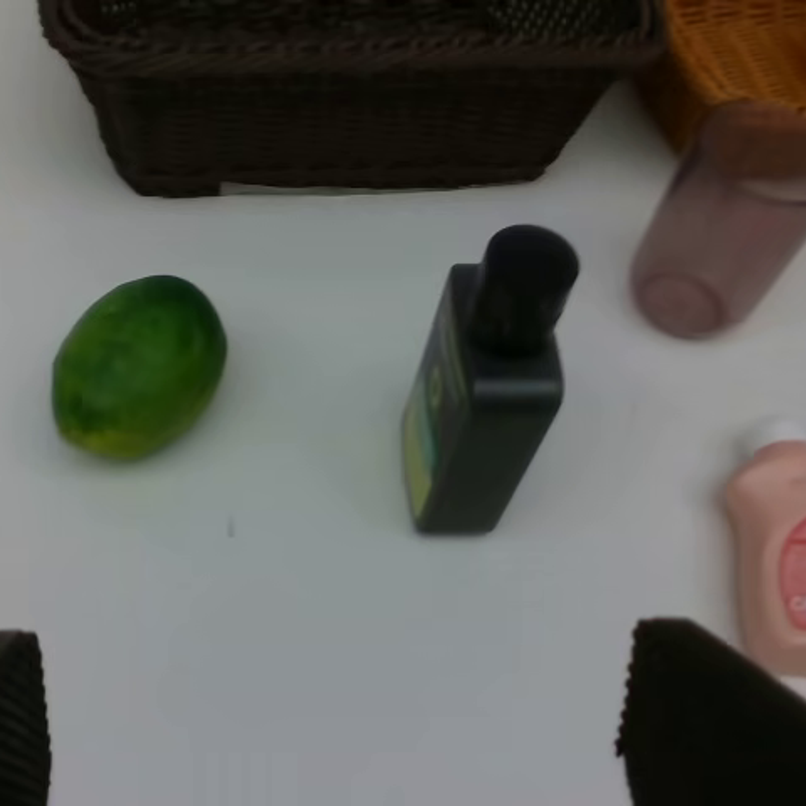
- left or right the green fruit: Left.
- the green fruit depth estimate: 39 centimetres.
